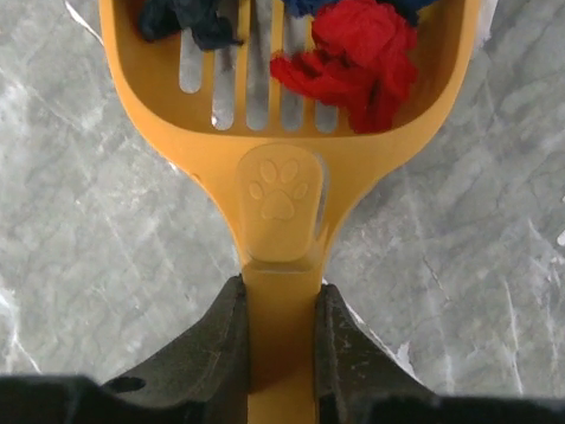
[request] Is the spot at pixel 475,8 farther from the camera than the spot at pixel 69,227, or is it the other way around?
[reply] The spot at pixel 69,227.
[request] Estimate the camera's range to the orange slotted scoop seen at 282,181.
[reply] 122mm.
[request] Check whether the distance from the camera to the spot at pixel 428,31 exceeds 80mm. True or false?
[reply] True.
[request] What's the distance from my viewpoint to the spot at pixel 297,173?
[reply] 121mm.
[request] Am I right that the spot at pixel 389,270 is closer to the camera than the spot at pixel 391,161, or not? True or false?
[reply] False.
[request] How far does the spot at pixel 148,258 lie from the point of view of this shot?
[reply] 211mm.
